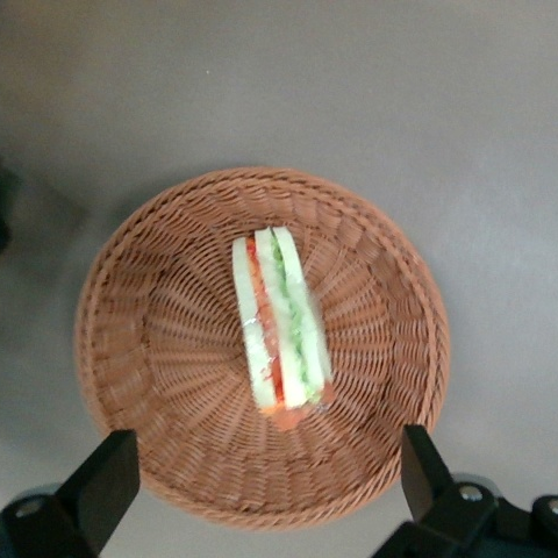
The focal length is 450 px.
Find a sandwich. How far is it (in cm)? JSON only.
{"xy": [280, 333], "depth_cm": 29.9}
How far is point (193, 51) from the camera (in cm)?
37.2
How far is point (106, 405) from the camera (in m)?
0.37
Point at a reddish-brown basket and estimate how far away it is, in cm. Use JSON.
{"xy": [166, 350], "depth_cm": 39.4}
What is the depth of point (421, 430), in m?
0.14
